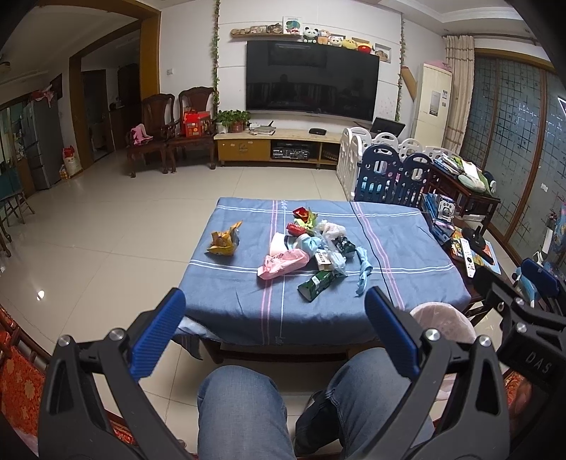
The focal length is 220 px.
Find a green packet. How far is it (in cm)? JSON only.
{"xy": [316, 285], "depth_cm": 50.5}
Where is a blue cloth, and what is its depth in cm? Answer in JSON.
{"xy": [399, 254], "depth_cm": 63.3}
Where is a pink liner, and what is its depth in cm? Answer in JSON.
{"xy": [442, 322], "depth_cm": 45.2}
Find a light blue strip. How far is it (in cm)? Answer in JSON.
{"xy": [364, 270], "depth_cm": 56.0}
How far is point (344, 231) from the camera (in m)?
0.654
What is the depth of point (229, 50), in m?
2.023
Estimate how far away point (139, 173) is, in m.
2.493
